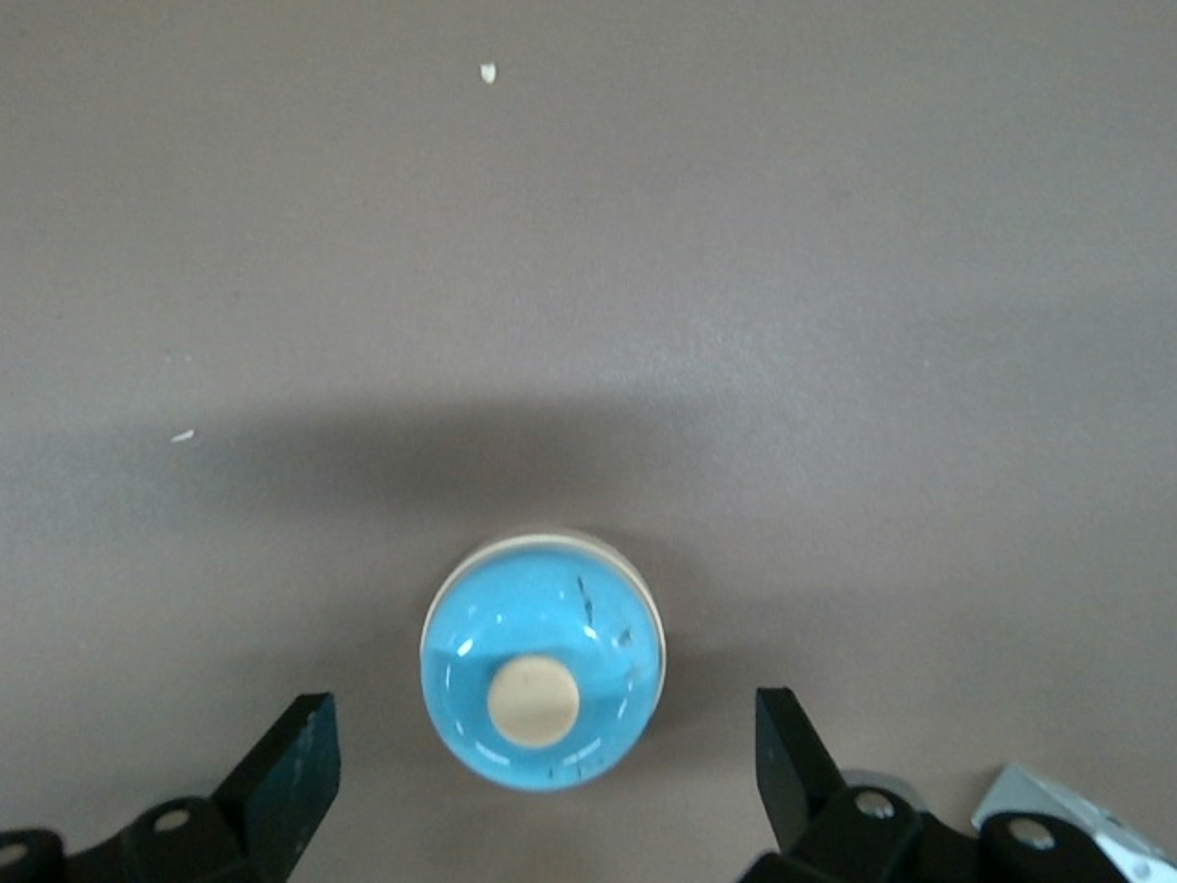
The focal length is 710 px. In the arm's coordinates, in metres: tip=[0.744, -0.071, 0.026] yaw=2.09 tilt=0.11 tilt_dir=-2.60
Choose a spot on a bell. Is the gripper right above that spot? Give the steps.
Bell: pixel (545, 661)
Going straight down, the gripper lands at: (545, 703)
Gap right in the picture ≈ 0.000 m
Gap up in the picture ≈ 0.010 m
Picture right, in the arm's axes = (cos(yaw), sin(yaw)) = (cos(2.09), sin(2.09)) = (-0.496, 0.868)
Picture up, in the arm's axes = (-sin(yaw), cos(yaw)) = (-0.868, -0.496)
Move = gap right · picture right + gap up · picture up = 0.000 · (-0.496, 0.868) + 0.010 · (-0.868, -0.496) = (-0.009, -0.005) m
New position = tip + move = (0.744, -0.071) + (-0.009, -0.005) = (0.735, -0.076) m
Length of the move = √((-0.009)² + (-0.005)²) = 0.010 m
Lined up (within 0.02 m)? 0.010 < 0.02, so yes
